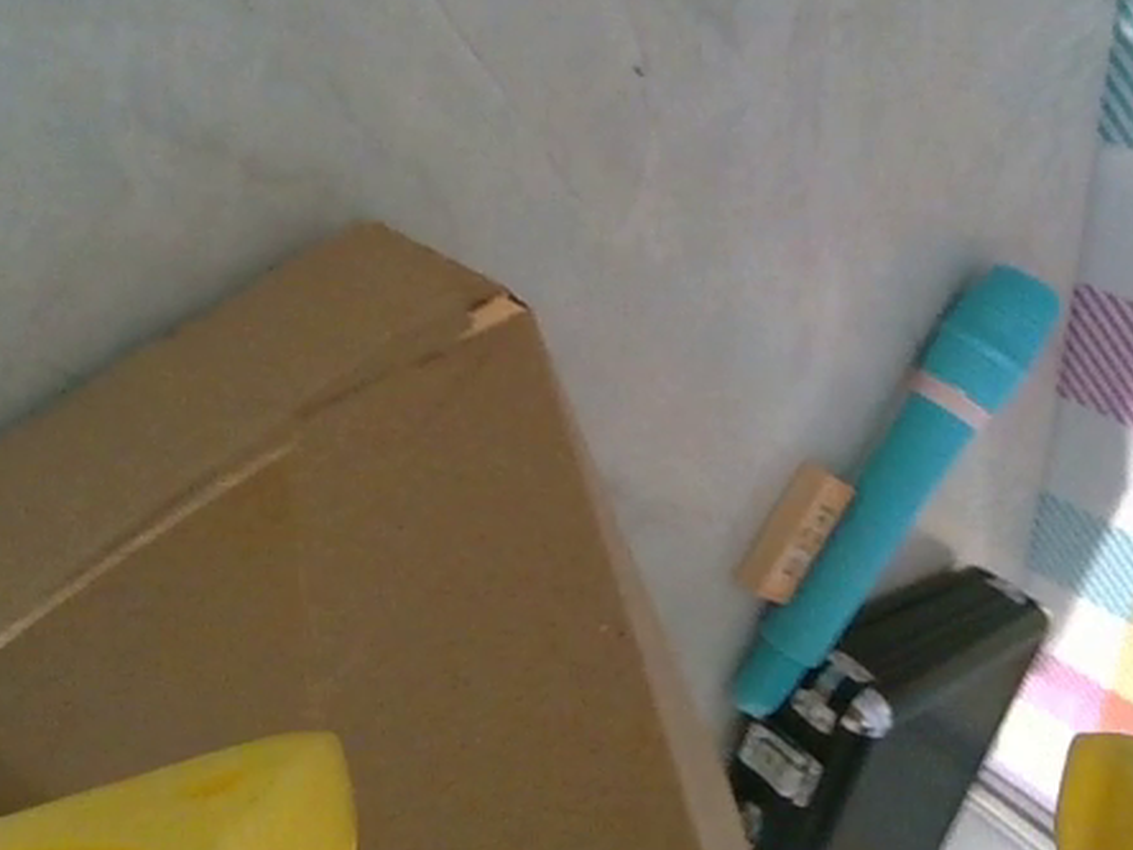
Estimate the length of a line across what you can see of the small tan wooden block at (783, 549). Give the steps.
True span: about 6.0 cm
Edge pixels: (758, 593), (830, 473)
Span in the image = sqrt((830 - 758)^2 + (593 - 473)^2) = 140 px
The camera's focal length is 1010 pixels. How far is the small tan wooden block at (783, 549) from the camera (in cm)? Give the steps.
Distance from the camera = focal length * true span / span in the image = 1010 * 6.0 / 140 = 43.3 cm
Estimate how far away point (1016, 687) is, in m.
0.598
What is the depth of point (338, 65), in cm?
21.4
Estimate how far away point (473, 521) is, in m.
0.167
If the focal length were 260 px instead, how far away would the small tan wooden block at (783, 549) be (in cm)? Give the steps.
Distance from the camera = focal length * true span / span in the image = 260 * 6.0 / 140 = 11.1 cm
